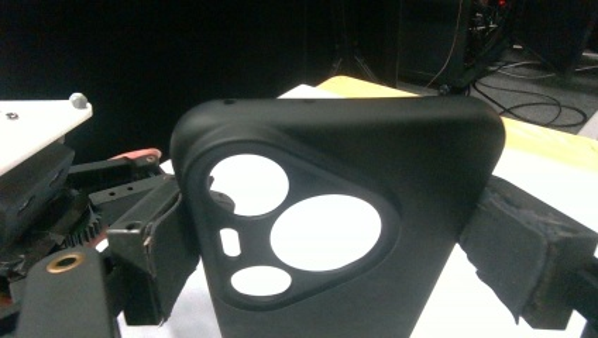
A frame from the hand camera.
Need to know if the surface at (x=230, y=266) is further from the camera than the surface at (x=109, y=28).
no
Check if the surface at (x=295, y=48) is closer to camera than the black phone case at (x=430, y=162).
no
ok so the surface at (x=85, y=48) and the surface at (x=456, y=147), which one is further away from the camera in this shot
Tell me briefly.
It would be the surface at (x=85, y=48).
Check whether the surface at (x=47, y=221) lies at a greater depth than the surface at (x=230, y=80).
no
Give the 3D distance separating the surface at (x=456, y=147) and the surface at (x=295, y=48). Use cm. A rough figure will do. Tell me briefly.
approx 142cm
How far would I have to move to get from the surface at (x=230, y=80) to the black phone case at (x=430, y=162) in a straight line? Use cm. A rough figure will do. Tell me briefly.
I get 118cm.
